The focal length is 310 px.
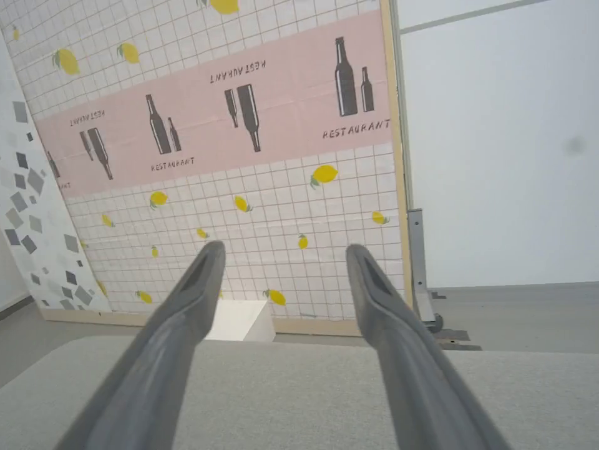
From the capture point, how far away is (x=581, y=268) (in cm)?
97.0

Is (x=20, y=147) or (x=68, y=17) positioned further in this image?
(x=20, y=147)

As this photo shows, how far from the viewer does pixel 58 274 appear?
54.09 inches

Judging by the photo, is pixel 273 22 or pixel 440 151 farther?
pixel 440 151

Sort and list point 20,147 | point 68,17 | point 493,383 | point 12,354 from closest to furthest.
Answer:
point 493,383
point 68,17
point 20,147
point 12,354

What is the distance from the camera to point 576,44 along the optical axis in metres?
0.796

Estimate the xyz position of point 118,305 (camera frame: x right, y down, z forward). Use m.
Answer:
(-0.815, 0.367, 1.330)

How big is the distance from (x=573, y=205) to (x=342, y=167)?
675mm

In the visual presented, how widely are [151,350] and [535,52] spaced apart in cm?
110.7

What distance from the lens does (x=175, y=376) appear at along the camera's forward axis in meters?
0.068

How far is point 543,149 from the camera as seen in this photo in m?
0.890

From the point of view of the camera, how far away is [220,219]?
102.6 cm

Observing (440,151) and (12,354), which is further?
(12,354)

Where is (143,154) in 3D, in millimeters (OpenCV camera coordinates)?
(-530, -242, 1010)

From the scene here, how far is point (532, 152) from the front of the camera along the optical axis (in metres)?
0.899

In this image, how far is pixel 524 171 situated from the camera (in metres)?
0.920

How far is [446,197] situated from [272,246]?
0.569 metres

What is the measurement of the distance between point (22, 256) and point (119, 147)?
36.79 inches

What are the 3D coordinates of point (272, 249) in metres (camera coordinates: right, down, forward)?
(-0.089, 0.080, 1.015)

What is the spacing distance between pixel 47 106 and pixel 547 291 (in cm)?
183.0

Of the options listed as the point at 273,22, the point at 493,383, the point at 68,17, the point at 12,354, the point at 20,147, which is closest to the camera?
the point at 493,383

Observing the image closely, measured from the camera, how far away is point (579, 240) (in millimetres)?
946

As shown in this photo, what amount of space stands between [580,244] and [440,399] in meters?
1.197
